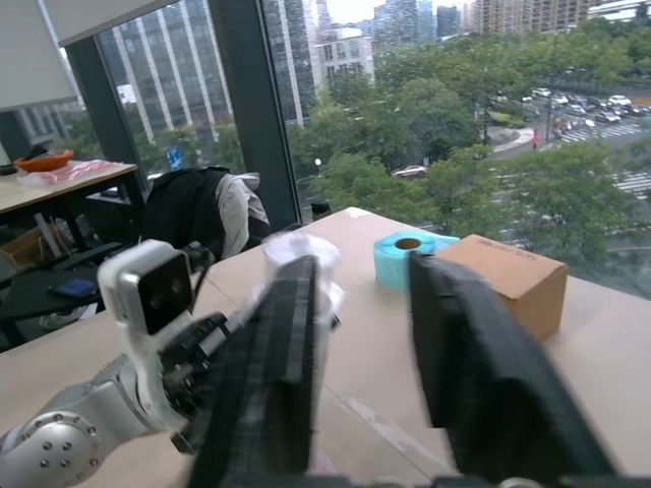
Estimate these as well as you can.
Which one's further back, the surface at (577, 344) or the surface at (413, 466)? Return JSON.
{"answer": "surface at (577, 344)"}
Is the surface at (240, 256) or the surface at (226, 191) the nearer one? Return JSON.
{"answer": "surface at (240, 256)"}
Camera-to-surface at (183, 278) range (mm)? Return JSON.
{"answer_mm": 237}
Please compute the straight-line distance between the surface at (577, 344) and the surface at (183, 278). Report lengths in mm. Return JSON.
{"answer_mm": 414}
What depth would a depth sensor at the camera report for the surface at (550, 285) (mm)? Return JSON.
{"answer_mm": 413}
How far is the surface at (168, 311) from where the picture was taken (mm)? Return JSON.
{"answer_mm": 228}
